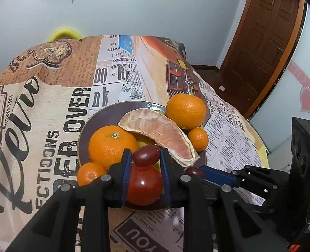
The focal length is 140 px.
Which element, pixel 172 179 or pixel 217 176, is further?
pixel 217 176

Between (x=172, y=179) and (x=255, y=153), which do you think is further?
(x=255, y=153)

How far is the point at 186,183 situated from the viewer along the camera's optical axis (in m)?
0.074

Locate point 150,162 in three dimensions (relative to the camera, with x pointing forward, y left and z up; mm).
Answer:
(116, 4, -32)

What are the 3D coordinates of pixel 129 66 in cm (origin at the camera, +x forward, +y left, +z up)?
(32.1, 6.5, 15.3)

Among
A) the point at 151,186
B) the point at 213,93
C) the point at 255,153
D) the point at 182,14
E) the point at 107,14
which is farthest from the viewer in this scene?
the point at 182,14

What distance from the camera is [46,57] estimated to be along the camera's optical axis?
242mm

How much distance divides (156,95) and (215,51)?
1.937 meters

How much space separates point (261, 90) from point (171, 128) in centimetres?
189.6

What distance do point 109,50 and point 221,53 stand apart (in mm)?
2026

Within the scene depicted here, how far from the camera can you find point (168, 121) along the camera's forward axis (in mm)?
171

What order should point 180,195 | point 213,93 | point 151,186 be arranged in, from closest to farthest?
point 180,195
point 151,186
point 213,93

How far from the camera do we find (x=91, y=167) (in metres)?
0.122

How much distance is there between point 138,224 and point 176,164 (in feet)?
0.349

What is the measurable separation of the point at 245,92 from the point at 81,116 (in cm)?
203.9

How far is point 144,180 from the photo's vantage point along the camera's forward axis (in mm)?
124

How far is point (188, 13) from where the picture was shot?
39.75 inches

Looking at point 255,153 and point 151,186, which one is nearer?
point 151,186

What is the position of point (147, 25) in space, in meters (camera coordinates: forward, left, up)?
(0.993, 0.056, 0.926)

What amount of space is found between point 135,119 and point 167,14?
1322 millimetres

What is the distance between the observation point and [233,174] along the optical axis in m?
0.137

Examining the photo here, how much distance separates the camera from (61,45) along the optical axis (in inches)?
11.63

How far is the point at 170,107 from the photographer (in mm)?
206
